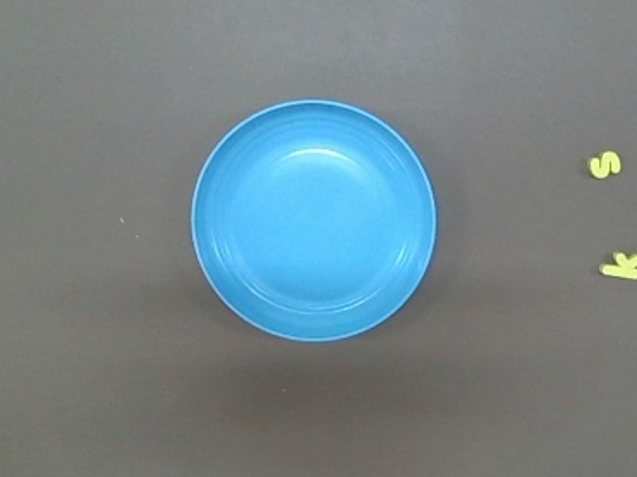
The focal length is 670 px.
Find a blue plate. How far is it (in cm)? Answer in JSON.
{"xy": [313, 201], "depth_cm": 55.1}
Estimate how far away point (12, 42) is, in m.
0.53
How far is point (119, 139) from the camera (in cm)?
54.7
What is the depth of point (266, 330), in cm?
55.4
